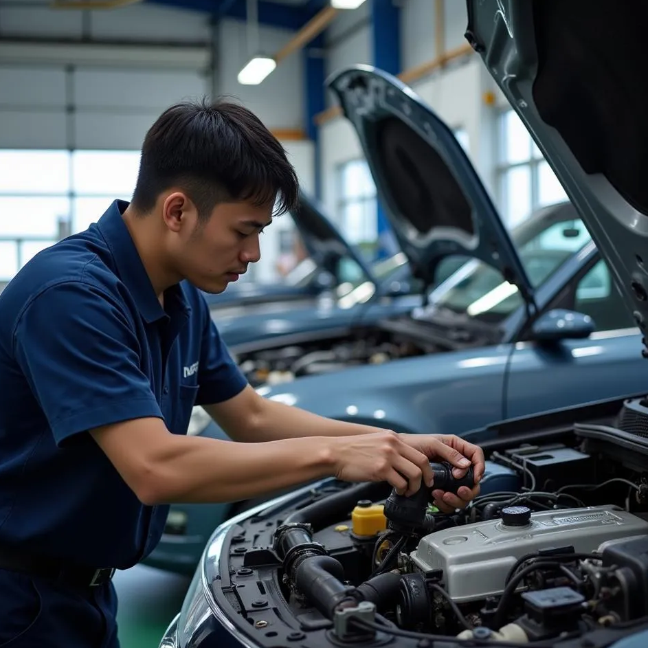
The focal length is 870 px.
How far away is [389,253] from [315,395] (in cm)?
640

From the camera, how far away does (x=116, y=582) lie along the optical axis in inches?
153

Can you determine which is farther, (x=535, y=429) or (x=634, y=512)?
(x=535, y=429)

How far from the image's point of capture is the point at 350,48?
15.4 m

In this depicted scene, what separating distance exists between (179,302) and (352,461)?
562mm

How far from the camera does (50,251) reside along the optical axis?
160cm

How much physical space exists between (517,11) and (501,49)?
0.17m

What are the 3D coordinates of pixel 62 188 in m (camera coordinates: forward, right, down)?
(15.48, -4.68, -2.42)

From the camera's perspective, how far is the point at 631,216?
2.00 m

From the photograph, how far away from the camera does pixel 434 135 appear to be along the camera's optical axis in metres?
3.35

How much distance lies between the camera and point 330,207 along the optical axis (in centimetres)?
1692

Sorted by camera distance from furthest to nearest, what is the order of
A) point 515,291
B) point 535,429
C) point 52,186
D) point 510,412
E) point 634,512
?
point 52,186, point 515,291, point 510,412, point 535,429, point 634,512

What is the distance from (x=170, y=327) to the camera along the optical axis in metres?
1.85

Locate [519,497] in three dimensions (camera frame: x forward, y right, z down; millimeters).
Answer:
(1980, 448, 397)

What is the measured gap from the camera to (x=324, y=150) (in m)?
16.7

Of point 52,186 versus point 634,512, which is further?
point 52,186

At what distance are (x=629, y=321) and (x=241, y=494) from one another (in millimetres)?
2368

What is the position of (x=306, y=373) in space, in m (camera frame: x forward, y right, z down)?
(4.45, -0.09, 0.25)

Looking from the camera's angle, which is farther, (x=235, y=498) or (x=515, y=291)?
(x=515, y=291)

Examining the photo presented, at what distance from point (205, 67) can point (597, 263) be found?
13930 millimetres

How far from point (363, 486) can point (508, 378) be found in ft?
3.75

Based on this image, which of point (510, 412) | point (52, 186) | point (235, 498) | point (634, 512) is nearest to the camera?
point (235, 498)

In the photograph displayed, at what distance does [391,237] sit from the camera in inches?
382
